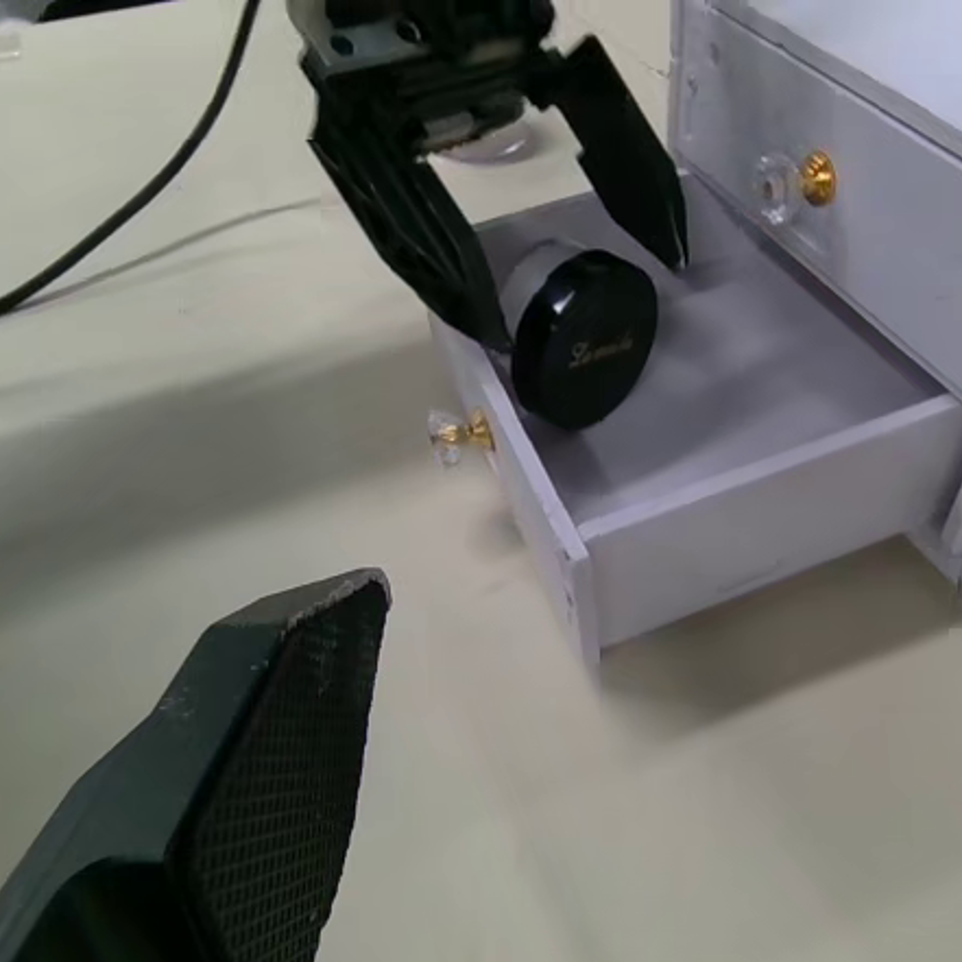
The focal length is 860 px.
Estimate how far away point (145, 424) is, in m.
0.32
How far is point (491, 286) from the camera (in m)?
0.23
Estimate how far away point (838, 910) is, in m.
0.20
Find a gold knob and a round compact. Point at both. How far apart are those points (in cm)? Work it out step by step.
Gold knob: pixel (814, 175), depth ~ 23.5 cm
Round compact: pixel (579, 306), depth ~ 24.6 cm
Difference in the image plane ~ 7.3 cm
Depth difference = 24.6 - 23.5 = 1.1 cm
Distance = sqrt(difference in the image plane**2 + depth difference**2) = sqrt(7.3**2 + 1.1**2) = 7.4 cm
